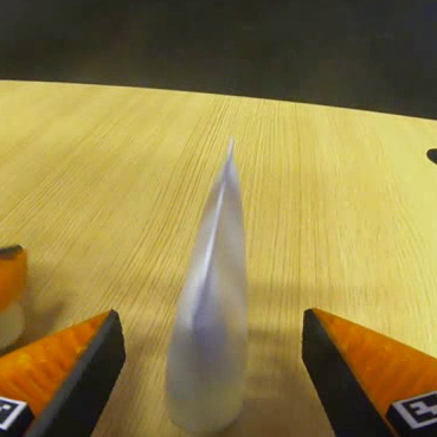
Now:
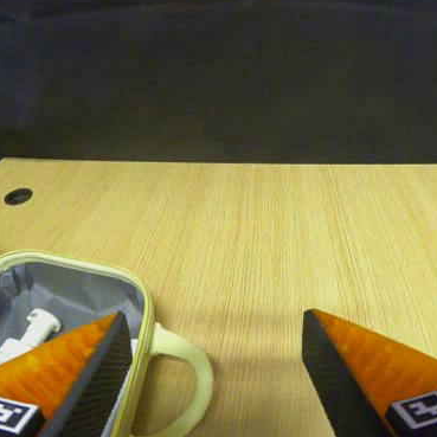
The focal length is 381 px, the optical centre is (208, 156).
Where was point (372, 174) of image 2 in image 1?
[264, 107]
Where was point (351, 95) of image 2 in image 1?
[232, 8]
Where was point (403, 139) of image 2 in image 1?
[302, 67]
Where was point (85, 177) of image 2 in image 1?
out of view
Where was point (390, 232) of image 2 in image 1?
[250, 160]
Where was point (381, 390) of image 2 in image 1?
on the gripper
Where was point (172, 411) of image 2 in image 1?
out of view
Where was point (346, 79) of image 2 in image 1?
out of view
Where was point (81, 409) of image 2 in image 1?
on the gripper
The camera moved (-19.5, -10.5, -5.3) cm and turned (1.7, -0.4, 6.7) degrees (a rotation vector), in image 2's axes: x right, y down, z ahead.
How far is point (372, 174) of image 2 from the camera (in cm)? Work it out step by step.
Same point in image 1: (264, 107)
Lens distortion: too large to triangulate
Depth: about 58.5 cm
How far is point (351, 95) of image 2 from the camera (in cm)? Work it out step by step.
Same point in image 1: (232, 8)
Lens distortion: too large to triangulate
Depth: about 51.6 cm
